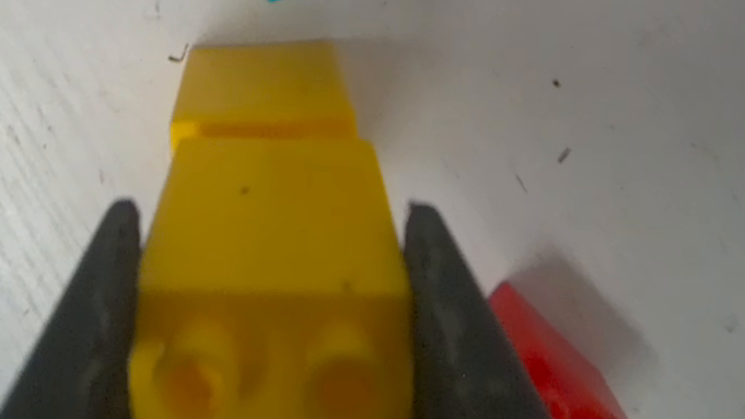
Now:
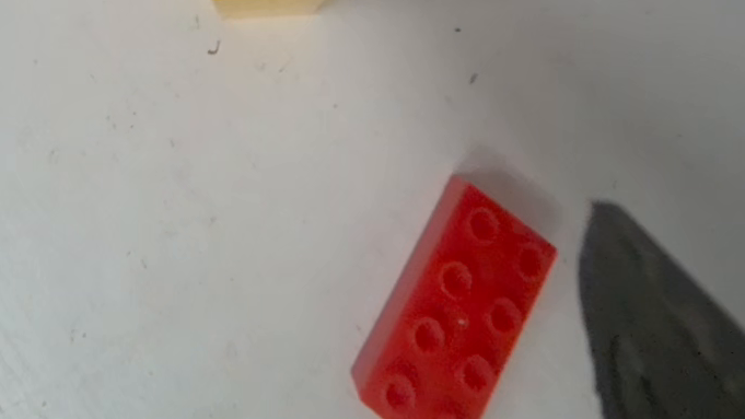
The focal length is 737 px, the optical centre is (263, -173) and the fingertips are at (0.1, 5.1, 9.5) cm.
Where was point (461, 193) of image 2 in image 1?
[508, 305]
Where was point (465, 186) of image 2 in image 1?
[513, 296]
